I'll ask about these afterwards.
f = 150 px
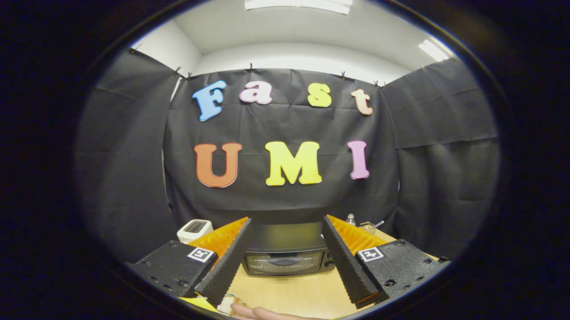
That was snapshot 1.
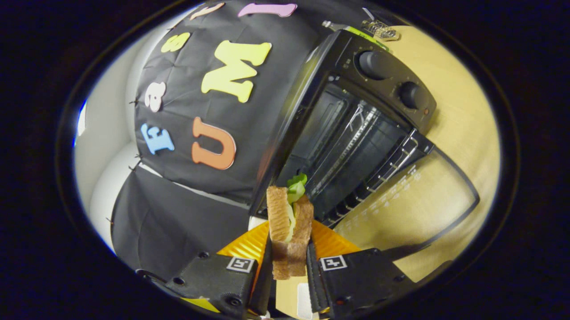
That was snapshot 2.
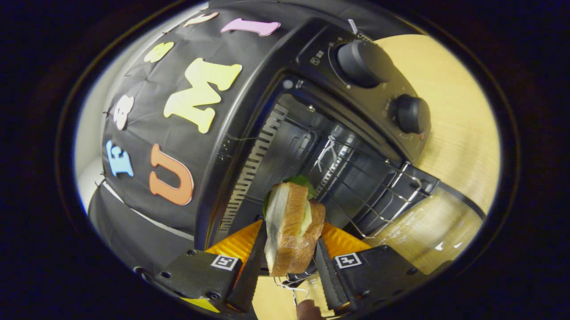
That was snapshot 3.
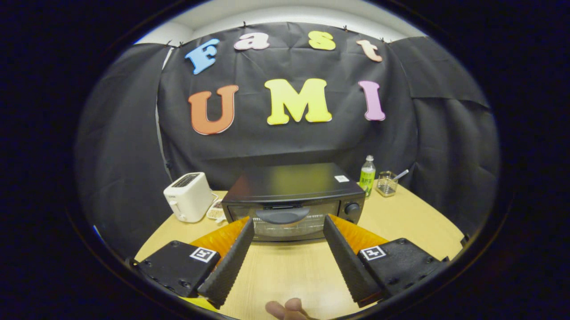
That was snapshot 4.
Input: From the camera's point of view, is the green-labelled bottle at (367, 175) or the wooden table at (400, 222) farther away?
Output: the green-labelled bottle
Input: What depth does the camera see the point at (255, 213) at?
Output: 0.292 metres
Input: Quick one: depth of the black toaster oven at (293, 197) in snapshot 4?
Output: 0.287 metres
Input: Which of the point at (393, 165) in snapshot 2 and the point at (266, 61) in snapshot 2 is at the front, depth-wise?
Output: the point at (393, 165) in snapshot 2
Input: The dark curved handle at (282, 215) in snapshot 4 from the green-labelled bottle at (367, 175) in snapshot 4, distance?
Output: 0.404 metres
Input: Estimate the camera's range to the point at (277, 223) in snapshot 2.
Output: 0.105 metres
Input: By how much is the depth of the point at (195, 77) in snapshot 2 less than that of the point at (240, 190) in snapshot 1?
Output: 0.310 metres
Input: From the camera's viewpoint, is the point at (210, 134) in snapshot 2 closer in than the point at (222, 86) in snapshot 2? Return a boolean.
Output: false
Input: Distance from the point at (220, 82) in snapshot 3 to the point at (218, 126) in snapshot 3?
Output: 0.205 metres
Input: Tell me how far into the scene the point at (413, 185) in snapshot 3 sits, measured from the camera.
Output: 0.112 metres
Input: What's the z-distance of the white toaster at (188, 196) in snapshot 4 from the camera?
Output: 0.399 metres
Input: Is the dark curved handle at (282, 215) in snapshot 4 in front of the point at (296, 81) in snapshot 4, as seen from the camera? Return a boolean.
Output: true
